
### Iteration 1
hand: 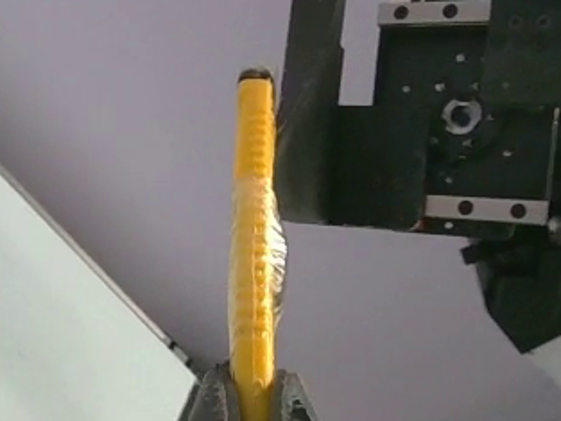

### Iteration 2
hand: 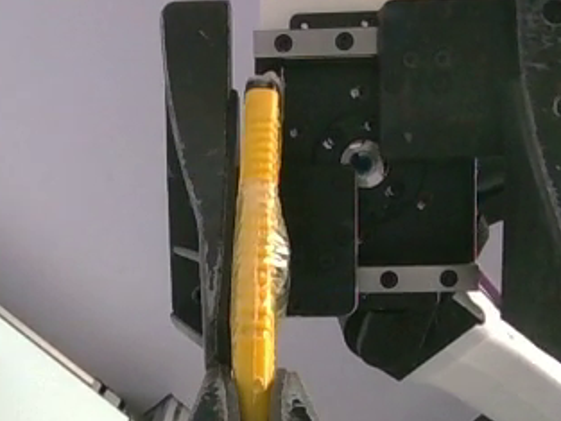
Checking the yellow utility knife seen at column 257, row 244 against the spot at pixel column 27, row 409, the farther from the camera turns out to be the spot at pixel column 27, row 409.
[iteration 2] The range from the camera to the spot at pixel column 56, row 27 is 27.8 in.
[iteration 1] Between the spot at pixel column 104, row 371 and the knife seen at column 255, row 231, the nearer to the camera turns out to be the knife seen at column 255, row 231.
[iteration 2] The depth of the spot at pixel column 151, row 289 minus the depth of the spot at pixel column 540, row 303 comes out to 24.9 in.
